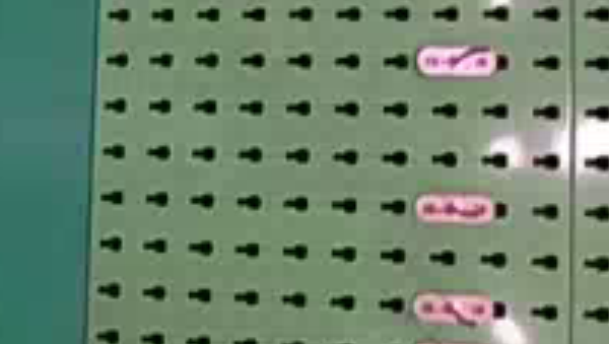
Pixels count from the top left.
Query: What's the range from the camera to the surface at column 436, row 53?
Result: ~71.0 cm.
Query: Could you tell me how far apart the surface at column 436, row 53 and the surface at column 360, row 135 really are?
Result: ~12.0 cm.
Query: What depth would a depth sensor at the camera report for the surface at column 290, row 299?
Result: ~74.2 cm.
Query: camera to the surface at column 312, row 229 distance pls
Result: ~71.9 cm.
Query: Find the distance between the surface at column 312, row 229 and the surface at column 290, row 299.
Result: ~8.7 cm.
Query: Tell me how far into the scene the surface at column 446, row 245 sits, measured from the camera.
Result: ~71.0 cm.
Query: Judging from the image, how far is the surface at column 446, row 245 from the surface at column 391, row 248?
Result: ~5.7 cm.
